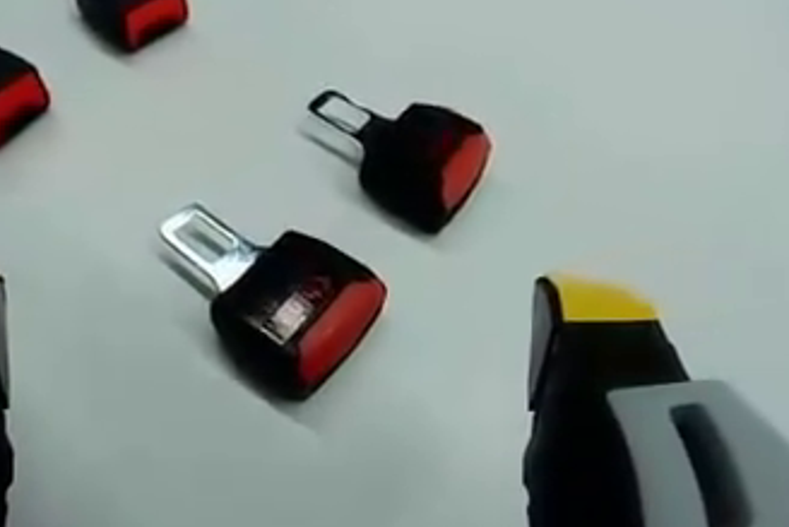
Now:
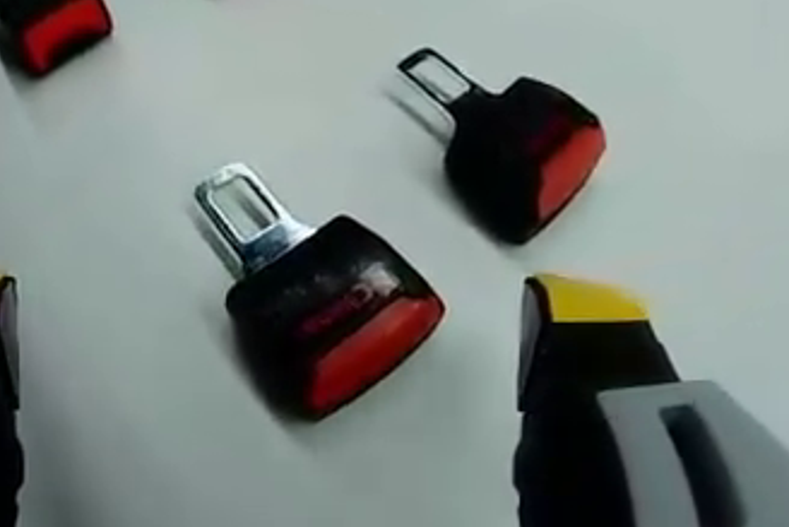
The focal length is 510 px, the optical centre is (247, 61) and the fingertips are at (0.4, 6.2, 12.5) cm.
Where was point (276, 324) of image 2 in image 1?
[255, 323]
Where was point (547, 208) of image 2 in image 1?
[451, 202]
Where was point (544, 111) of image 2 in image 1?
[436, 127]
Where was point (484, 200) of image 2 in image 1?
[398, 204]
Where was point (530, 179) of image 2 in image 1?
[433, 181]
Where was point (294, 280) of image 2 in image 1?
[263, 286]
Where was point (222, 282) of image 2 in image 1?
[196, 299]
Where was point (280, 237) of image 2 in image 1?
[240, 256]
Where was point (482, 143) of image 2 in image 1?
[388, 160]
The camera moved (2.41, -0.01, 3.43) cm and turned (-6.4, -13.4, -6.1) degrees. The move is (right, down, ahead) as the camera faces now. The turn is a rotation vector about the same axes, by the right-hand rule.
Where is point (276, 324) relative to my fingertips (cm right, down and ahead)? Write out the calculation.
Match in image 1: (255, 323)
Lens distortion: too large to triangulate
Estimated depth: about 12.3 cm
Right of the camera: about 0.8 cm
Down from the camera: about 7.0 cm
Offset = (right, down, depth) - fingertips = (0.8, 7.0, 12.3) - (0.4, 6.2, 12.5) = (0.4, 0.8, -0.2) cm
Is that point where the fingertips would close? yes
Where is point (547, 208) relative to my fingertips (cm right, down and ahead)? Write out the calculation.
Match in image 1: (451, 202)
Lens distortion: too large to triangulate
Estimated depth: about 14.5 cm
Right of the camera: about 10.1 cm
Down from the camera: about 4.9 cm
Offset = (right, down, depth) - fingertips = (10.1, 4.9, 14.5) - (0.4, 6.2, 12.5) = (9.7, -1.3, 2.0) cm
Is that point where the fingertips would close? no
